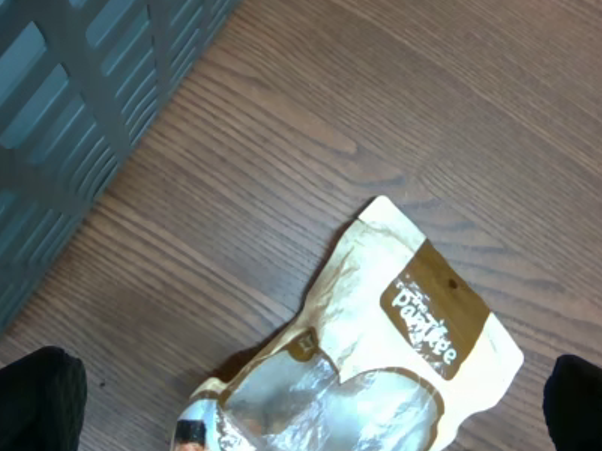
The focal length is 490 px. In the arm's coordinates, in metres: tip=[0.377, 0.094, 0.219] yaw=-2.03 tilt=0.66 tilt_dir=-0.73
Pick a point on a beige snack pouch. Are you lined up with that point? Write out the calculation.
Beige snack pouch: at (394, 358)
Going straight down, the gripper lands at: (237, 316)
Gap right in the image ≈ 0.092 m
Gap up in the image ≈ -0.023 m
Image right, in the arm's axes = (cos(yaw), sin(yaw)) = (cos(-2.03), sin(-2.03)) = (-0.443, -0.896)
Image up, in the arm's axes = (-sin(yaw), cos(yaw)) = (0.896, -0.443)
Move = gap right * image right + gap up * image up = 0.092 * (-0.443, -0.896) + (-0.023) * (0.896, -0.443) = (-0.061, -0.072) m
Target = tip + move = (0.377, 0.094) + (-0.061, -0.072) = (0.316, 0.022) m
Distance to move = sqrt((-0.061)^2 + (-0.072)^2) = 0.094 m
Lined up (within 0.02 m)? 0.094 >= 0.02, so no
